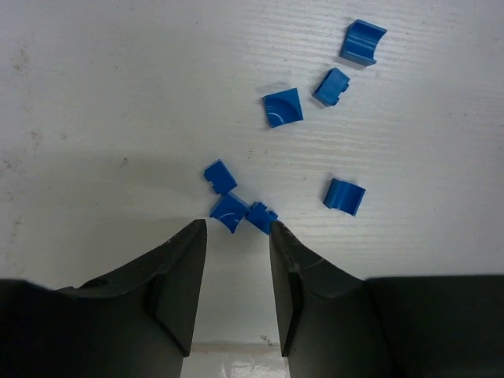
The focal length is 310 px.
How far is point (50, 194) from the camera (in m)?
0.154
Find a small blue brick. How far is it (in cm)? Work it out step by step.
Position in the image: (217, 173)
Endpoints: (210, 165), (228, 191)
Size in pixels = sqrt((228 - 210)^2 + (191 - 165)^2) = 32 px
Physical size: about 1.6 cm
Depth = focal length * physical size / size in pixels = 310 * 1.6 / 32 = 15.5 cm
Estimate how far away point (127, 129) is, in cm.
15.0
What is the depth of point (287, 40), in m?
0.148
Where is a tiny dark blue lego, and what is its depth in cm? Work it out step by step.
Position in the image: (363, 37)
Endpoints: (346, 37), (375, 47)
Size in pixels = sqrt((375 - 346)^2 + (47 - 37)^2) = 31 px
Physical size: about 1.5 cm
Depth = focal length * physical size / size in pixels = 310 * 1.5 / 31 = 15.0 cm
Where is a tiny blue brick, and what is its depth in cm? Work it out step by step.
Position in the image: (282, 105)
Endpoints: (266, 112), (300, 103)
Size in pixels = sqrt((300 - 266)^2 + (112 - 103)^2) = 35 px
Physical size: about 1.7 cm
Depth = focal length * physical size / size in pixels = 310 * 1.7 / 35 = 15.1 cm
